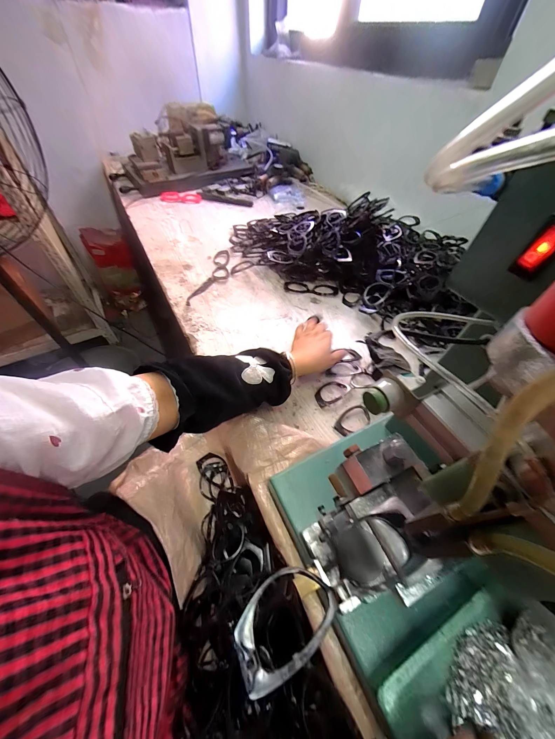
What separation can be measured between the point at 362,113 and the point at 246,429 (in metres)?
1.490

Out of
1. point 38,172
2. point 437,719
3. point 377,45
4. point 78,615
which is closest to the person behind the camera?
point 78,615

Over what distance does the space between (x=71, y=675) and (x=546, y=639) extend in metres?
0.418

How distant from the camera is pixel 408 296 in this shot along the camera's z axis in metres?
0.604

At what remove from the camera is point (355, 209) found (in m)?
0.717

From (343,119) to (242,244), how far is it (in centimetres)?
91.7

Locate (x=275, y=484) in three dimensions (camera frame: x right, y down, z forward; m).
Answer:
(-0.003, 0.164, 0.370)

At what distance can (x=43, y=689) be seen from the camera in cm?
15.4

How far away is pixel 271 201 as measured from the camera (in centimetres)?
106.1

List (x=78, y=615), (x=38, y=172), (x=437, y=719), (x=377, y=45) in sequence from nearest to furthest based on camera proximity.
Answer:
1. (x=78, y=615)
2. (x=437, y=719)
3. (x=38, y=172)
4. (x=377, y=45)

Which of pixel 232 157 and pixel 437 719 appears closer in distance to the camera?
pixel 437 719

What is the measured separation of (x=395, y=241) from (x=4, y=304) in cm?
157.3

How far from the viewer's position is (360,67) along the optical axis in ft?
3.268

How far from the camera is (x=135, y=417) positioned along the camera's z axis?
0.258 m

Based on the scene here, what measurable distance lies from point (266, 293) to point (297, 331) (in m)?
0.217

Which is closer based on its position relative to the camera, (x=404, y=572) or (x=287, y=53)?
(x=404, y=572)

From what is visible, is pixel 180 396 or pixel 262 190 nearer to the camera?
pixel 180 396

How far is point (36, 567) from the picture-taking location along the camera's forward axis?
184mm

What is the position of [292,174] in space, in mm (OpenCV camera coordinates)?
(67, -862, 1148)

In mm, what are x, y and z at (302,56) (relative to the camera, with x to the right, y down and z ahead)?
(99, -1218, 1013)

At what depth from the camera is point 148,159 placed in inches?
36.28

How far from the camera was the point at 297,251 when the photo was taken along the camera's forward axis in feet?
2.218

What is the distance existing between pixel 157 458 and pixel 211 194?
1.027 m
